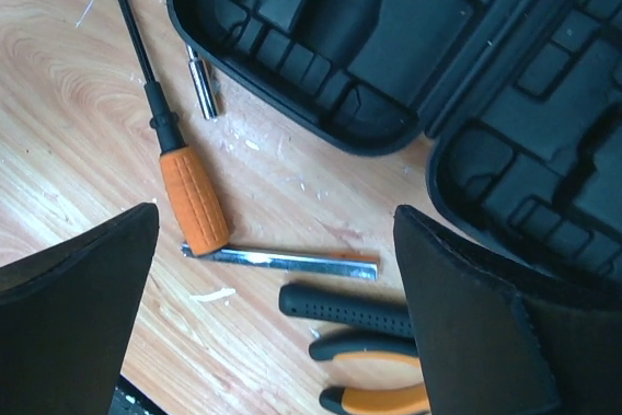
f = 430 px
[request] A person stands in front of the camera, facing it. Which of their hands, left or right, is farther from the screwdriver at x=194, y=203?
[reply] left
[request] After a top-bottom mirror of this image, would the part of the black tool case at x=474, y=24 sit in the left or right half?
[reply] right
